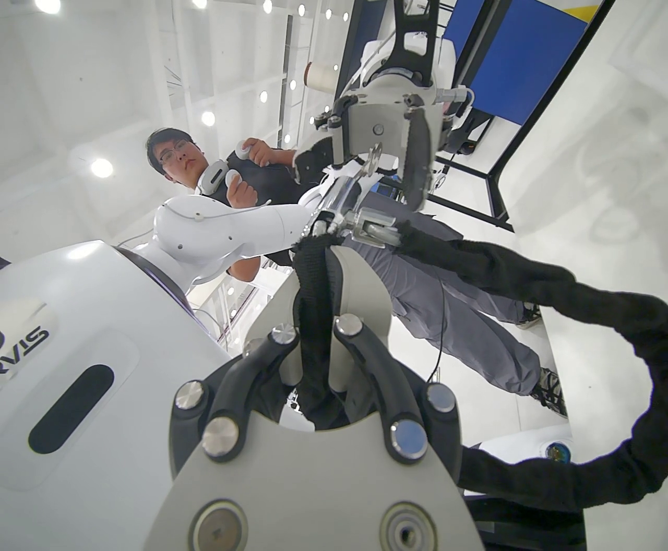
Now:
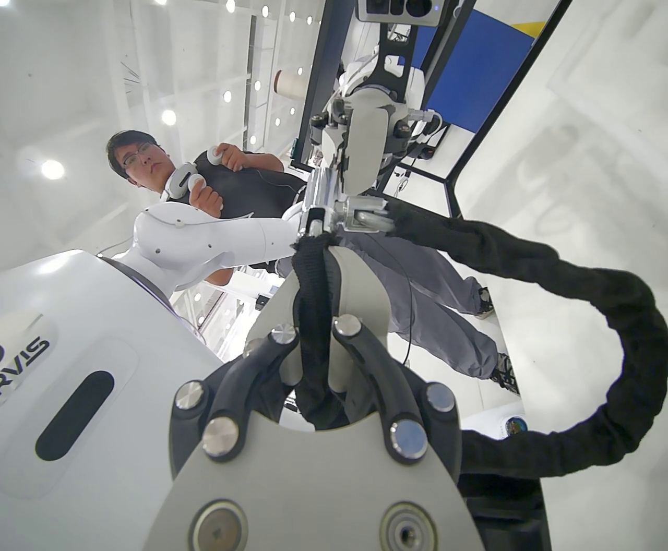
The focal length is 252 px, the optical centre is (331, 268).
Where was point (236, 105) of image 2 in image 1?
[272, 105]
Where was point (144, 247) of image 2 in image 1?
[164, 240]
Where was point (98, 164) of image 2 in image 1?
[142, 162]
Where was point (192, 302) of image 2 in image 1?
[225, 295]
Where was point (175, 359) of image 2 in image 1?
[180, 356]
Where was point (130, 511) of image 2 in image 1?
[122, 513]
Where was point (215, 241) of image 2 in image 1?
[235, 232]
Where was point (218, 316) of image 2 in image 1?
[249, 311]
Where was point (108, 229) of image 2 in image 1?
[152, 224]
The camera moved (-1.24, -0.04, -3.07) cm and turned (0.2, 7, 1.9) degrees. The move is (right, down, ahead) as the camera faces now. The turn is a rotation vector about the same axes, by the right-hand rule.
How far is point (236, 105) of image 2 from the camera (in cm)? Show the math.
Same point in image 1: (272, 105)
Lens distortion: small
With the camera's turn undone = (272, 105) rotated by (-0.2, -7, -1.9) degrees = (233, 103)
Shift in x = 233 - 236 = -3 px, too small to triangulate
Estimated depth: about 396.8 cm
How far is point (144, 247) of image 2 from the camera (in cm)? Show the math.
Same point in image 1: (164, 240)
Lens distortion: small
With the camera's turn undone = (164, 240) rotated by (-0.2, -7, -1.9) degrees = (115, 245)
Shift in x = 115 - 144 = -29 px
Pixels from centre = 115 - 331 = -216 px
Depth = (focal length * move right - pixels from centre * move ahead) / shift = (252 * (-1.24) - (-216) * (-3.07)) / (-29) = (-312.48 - 663.12) / (-29) = -975.6 / (-29) = 33.6 cm
